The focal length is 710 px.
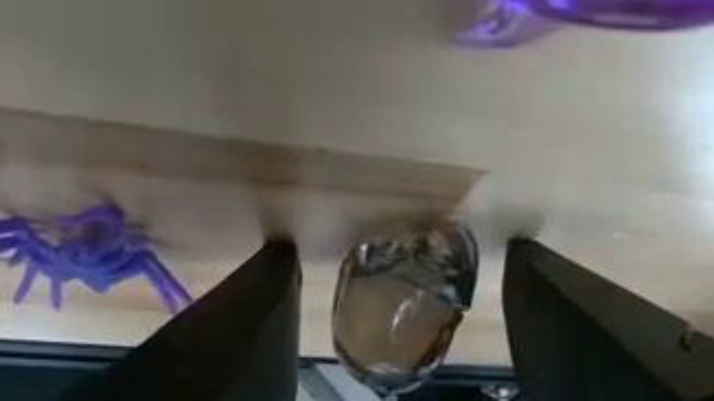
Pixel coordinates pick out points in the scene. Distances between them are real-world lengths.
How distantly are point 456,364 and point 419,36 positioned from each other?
0.13m

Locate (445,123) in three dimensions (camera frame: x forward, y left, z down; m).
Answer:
(0.075, -0.009, -0.008)

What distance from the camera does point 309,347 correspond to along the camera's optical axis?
158 millimetres

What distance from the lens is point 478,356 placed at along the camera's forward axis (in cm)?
16.9

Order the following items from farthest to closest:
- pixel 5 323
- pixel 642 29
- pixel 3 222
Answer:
pixel 5 323
pixel 3 222
pixel 642 29

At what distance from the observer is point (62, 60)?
64mm

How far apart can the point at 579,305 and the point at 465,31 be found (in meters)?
0.04

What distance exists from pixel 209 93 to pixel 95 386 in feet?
0.10

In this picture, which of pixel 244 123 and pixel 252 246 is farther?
pixel 252 246

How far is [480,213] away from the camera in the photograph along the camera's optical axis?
9.7 cm

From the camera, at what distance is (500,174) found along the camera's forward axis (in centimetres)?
8.6

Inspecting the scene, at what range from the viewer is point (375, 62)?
6.5cm

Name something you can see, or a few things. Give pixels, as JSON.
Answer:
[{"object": "clear trinket", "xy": [404, 303]}]

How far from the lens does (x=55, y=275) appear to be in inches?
4.23

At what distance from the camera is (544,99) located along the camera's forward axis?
72mm

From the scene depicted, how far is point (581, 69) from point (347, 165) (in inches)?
1.14

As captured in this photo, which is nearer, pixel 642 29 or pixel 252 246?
pixel 642 29

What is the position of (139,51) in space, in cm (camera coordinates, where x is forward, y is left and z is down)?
(6.3, 2.0, -1.4)
